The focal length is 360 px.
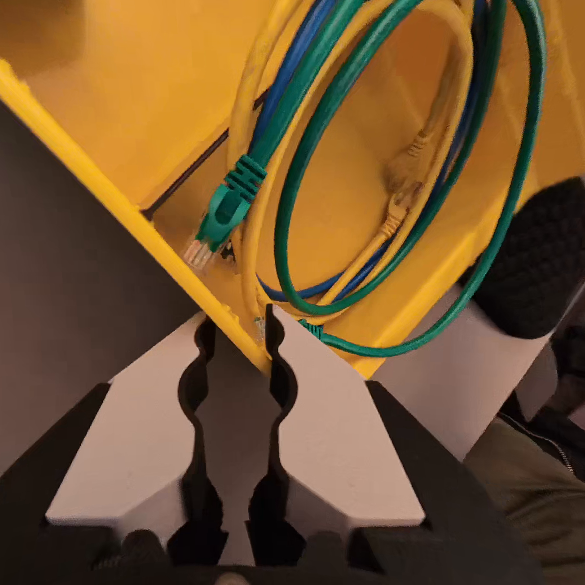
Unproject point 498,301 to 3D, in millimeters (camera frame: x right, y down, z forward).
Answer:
(162, 11, 322)

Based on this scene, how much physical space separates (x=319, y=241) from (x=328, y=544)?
0.202 meters

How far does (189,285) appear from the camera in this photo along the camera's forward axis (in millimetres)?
108

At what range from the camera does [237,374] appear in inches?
8.88

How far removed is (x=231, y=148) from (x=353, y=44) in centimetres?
6.7

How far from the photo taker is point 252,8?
0.205m

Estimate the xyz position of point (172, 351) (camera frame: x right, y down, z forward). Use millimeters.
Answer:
(-36, 18, 101)

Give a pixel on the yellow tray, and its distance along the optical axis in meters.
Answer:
(138, 67), 0.178 meters

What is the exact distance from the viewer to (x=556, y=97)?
0.697 ft

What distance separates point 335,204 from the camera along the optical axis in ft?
0.807

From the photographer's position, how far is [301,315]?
9.05 inches

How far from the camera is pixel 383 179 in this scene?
0.263 m

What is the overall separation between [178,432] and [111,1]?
0.194m

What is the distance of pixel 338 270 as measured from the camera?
0.829 feet
